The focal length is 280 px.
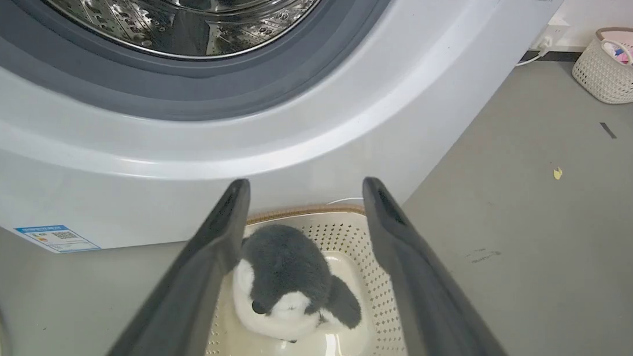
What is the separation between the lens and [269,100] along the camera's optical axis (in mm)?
275

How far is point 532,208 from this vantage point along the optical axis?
66.2 centimetres

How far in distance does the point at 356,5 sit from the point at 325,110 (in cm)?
11.1

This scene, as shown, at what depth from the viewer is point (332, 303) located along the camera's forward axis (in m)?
0.392

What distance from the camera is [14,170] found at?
0.890 ft

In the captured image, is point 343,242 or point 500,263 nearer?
point 343,242

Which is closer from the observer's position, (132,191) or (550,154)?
(132,191)

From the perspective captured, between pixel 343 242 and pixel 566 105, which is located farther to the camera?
pixel 566 105

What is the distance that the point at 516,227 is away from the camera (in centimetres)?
62.9

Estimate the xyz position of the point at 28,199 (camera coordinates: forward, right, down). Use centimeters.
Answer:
(31.5, -34.3, 2.5)

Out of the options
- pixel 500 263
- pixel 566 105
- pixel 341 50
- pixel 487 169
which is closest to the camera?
pixel 341 50

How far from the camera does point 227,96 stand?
10.54 inches

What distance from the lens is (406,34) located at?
0.791 ft

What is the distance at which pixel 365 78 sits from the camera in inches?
10.79

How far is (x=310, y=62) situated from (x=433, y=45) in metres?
0.113

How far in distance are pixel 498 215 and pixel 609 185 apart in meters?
0.386

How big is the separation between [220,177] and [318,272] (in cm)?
16.6

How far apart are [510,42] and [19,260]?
0.775 m

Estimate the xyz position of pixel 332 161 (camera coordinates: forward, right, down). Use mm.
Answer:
(351, 17, -20)

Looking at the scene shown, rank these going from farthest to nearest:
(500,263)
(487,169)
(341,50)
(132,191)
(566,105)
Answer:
(566,105)
(487,169)
(500,263)
(132,191)
(341,50)

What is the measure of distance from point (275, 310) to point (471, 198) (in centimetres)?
52.7

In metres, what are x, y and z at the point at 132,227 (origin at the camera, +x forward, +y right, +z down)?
(0.418, -0.281, 0.076)

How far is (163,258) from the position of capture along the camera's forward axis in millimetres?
501
